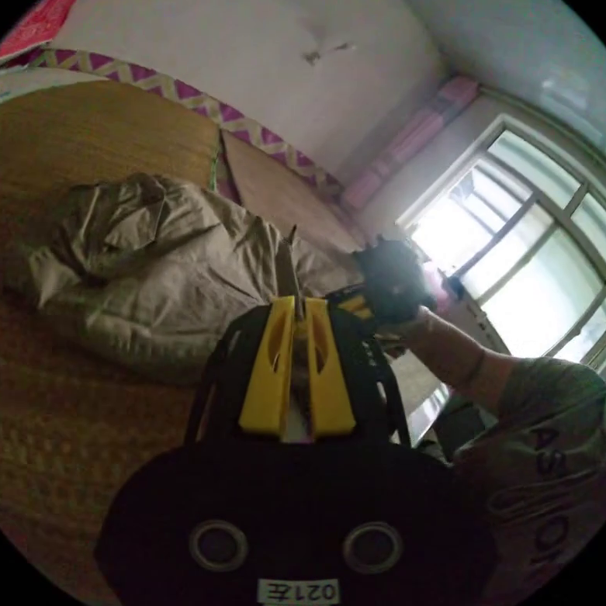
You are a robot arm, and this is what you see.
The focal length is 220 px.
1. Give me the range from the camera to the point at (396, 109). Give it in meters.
1.584 meters from the camera.
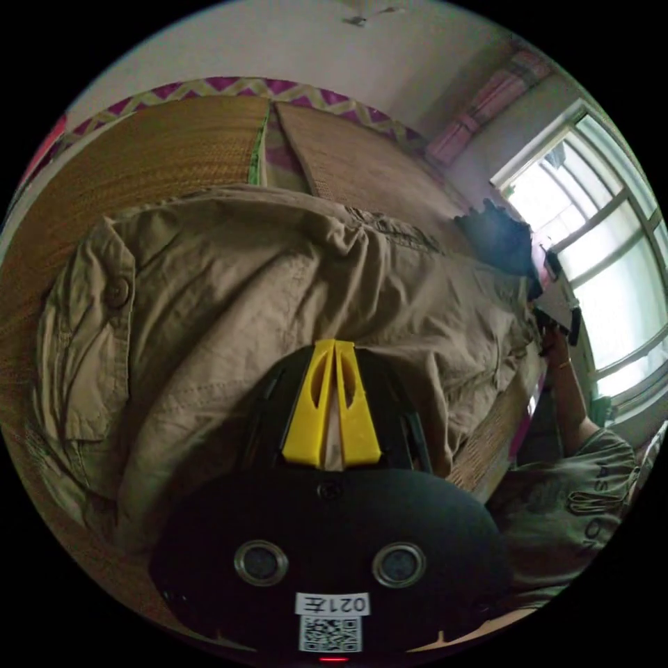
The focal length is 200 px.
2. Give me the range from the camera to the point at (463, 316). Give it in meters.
0.319 meters from the camera.
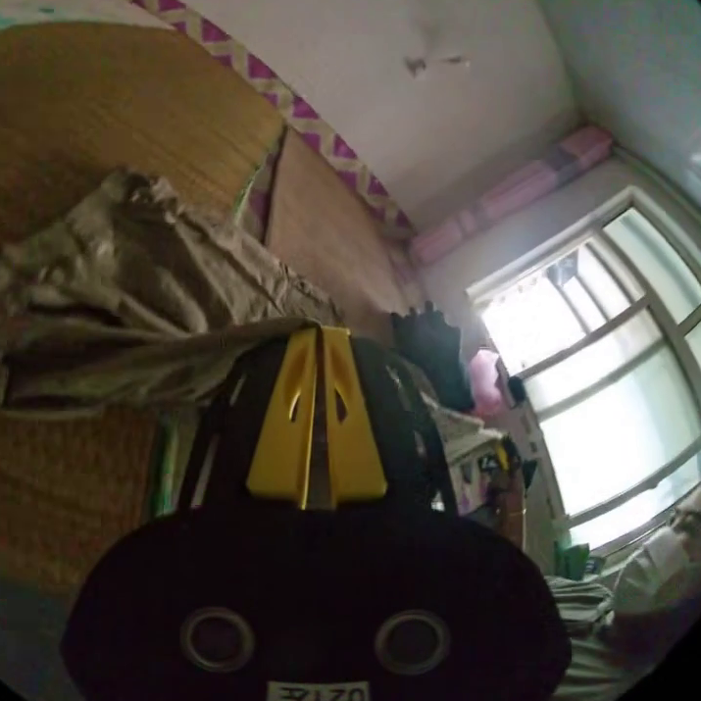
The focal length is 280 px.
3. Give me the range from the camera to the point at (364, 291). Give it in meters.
0.980 meters from the camera.
